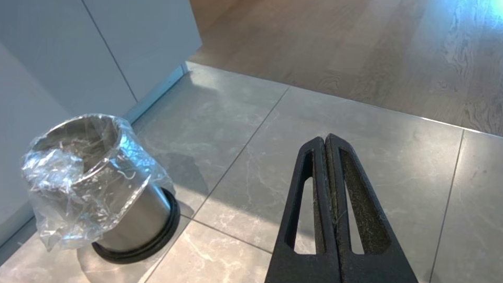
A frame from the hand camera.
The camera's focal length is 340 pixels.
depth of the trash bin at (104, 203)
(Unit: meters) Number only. 0.64
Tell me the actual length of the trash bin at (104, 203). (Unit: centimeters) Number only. 35
